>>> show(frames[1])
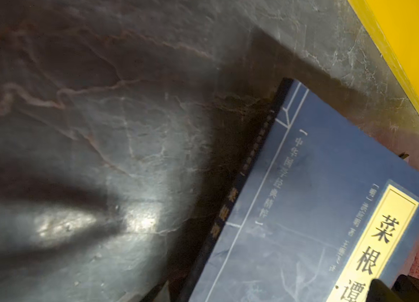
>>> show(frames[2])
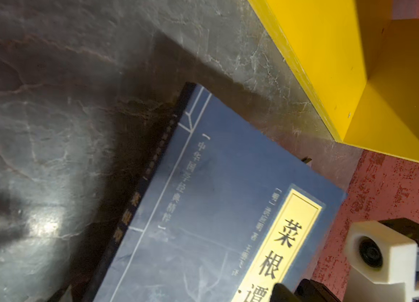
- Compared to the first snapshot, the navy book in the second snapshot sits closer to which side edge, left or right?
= left
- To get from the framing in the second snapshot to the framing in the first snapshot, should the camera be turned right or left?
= left
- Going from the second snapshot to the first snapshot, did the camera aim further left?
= yes
